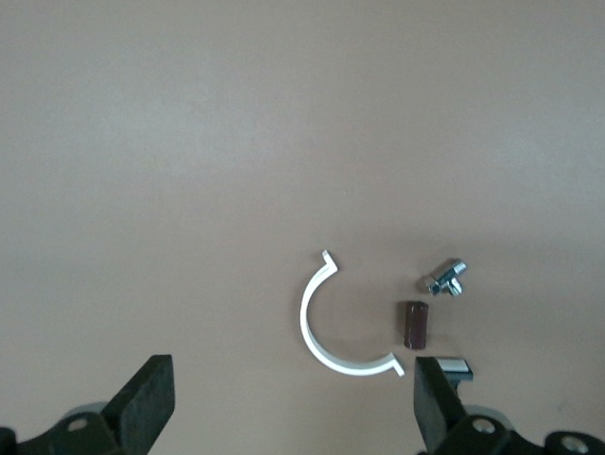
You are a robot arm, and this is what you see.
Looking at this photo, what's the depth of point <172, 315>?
~584 mm.

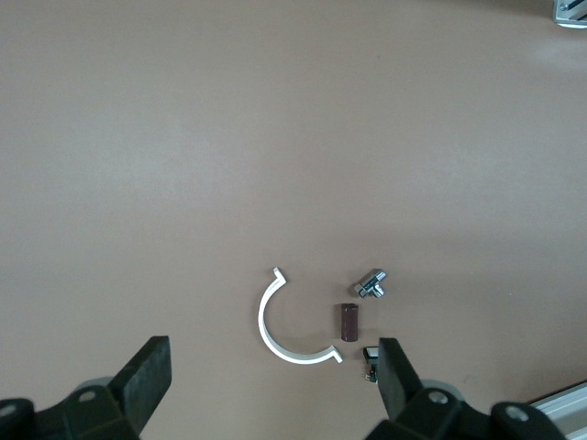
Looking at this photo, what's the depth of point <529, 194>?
~635 mm.

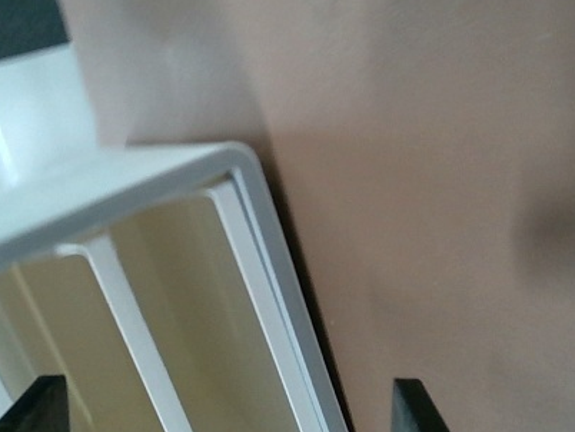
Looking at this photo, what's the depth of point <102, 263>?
~249 mm.

